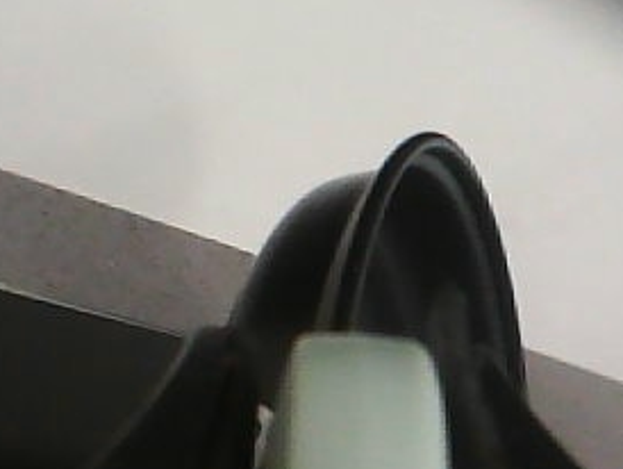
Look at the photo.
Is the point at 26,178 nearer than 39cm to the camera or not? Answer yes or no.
no
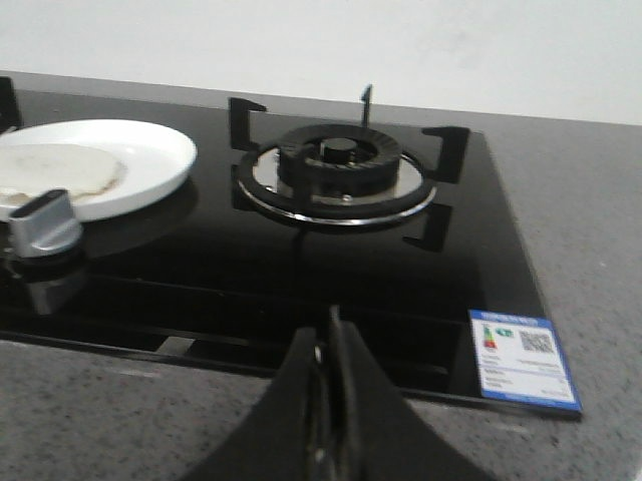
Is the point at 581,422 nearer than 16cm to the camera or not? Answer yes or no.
no
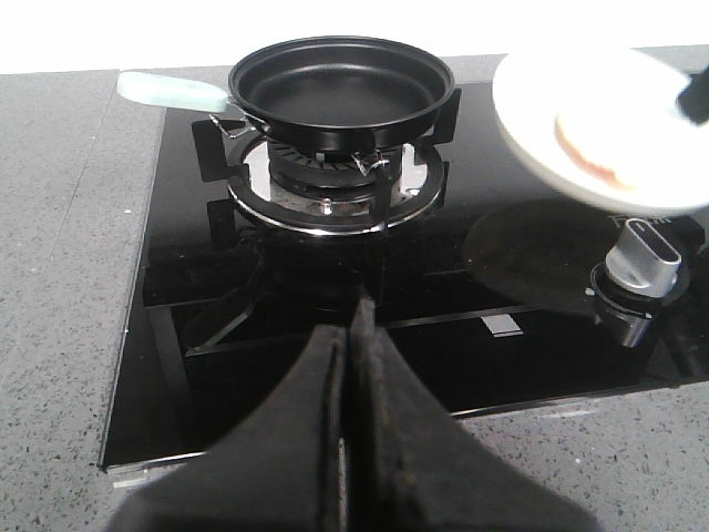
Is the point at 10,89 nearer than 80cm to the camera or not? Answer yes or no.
yes
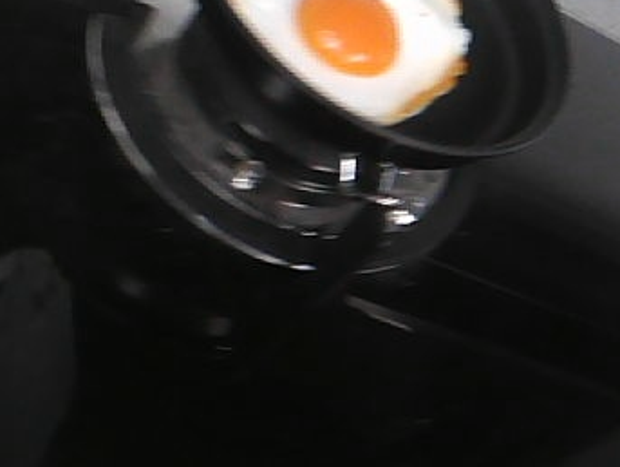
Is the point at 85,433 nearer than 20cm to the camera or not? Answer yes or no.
no
